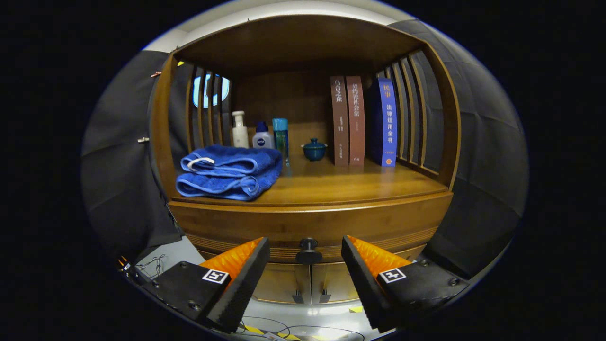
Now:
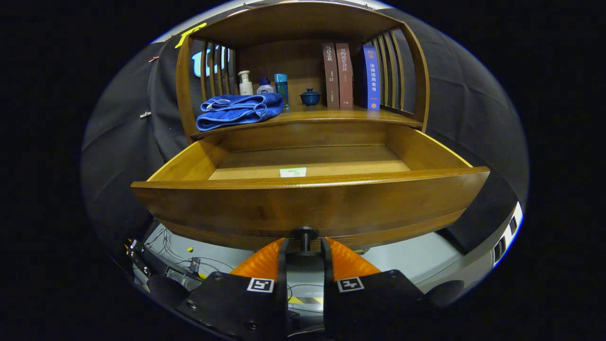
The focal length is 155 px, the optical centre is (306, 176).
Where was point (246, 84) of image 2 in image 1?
[240, 129]
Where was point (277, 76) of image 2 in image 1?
[276, 121]
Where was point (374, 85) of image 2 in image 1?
[390, 134]
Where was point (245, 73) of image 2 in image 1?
[239, 114]
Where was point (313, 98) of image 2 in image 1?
[318, 152]
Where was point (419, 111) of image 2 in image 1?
[445, 170]
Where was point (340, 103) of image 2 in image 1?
[350, 162]
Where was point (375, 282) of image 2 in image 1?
on the gripper
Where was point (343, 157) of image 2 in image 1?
hidden
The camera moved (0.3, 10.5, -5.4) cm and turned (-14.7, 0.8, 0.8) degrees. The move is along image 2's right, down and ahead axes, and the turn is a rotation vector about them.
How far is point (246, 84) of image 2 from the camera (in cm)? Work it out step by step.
Match in image 1: (240, 129)
Lens distortion: too large to triangulate
Estimated depth ≈ 38.7 cm
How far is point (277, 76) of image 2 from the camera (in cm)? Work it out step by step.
Match in image 1: (276, 121)
Lens distortion: too large to triangulate
Estimated depth ≈ 37.2 cm
